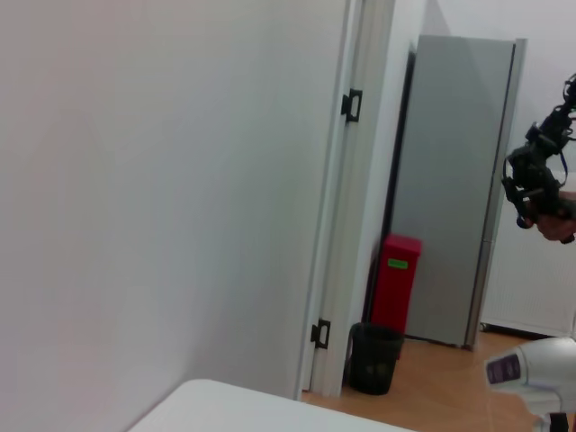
Prompt: Guess how far point 427,180 is from the lens.
[A] 125cm
[B] 199cm
[C] 317cm
[D] 78cm
Response: [C] 317cm

Prompt: What distance is point 449,393 from the camera at?
[A] 134cm
[B] 259cm
[C] 36cm
[D] 69cm
Response: [B] 259cm

Prompt: What's the camera's distance to point 217,418?
[A] 67cm
[B] 41cm
Response: [A] 67cm

